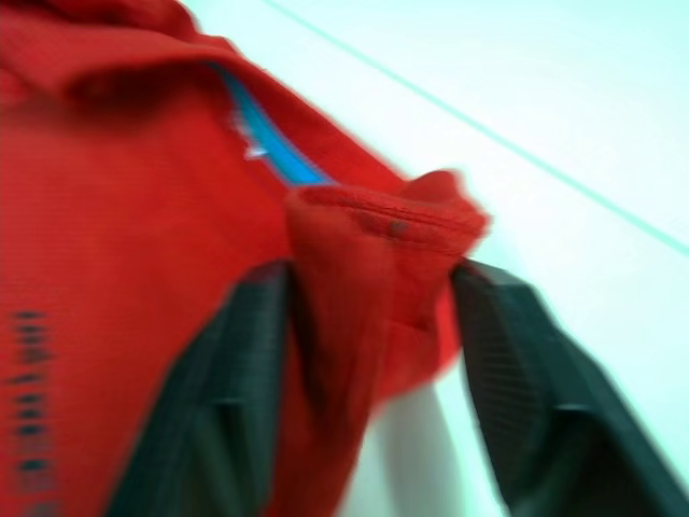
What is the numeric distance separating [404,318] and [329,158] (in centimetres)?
7.8

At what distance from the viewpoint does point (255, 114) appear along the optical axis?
0.154m

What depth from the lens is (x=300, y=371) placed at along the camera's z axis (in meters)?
0.087

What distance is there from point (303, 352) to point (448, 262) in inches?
1.38

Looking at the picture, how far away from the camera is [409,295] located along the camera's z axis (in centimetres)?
9.0

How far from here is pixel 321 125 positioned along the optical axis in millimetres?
154

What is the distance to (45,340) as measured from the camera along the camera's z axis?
0.098 meters

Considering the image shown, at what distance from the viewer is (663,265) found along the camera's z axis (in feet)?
0.467

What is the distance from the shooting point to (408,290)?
0.089 m

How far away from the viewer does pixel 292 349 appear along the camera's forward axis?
88mm

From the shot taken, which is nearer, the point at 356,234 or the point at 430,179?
the point at 356,234

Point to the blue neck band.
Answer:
(265, 135)

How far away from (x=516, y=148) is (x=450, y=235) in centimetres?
12.0

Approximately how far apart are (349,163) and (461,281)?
0.082m

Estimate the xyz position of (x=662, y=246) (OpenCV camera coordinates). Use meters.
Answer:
(0.114, -0.003, 0.148)

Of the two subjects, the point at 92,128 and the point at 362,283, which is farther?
the point at 92,128

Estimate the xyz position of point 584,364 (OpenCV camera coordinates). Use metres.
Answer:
(0.036, 0.017, 0.063)
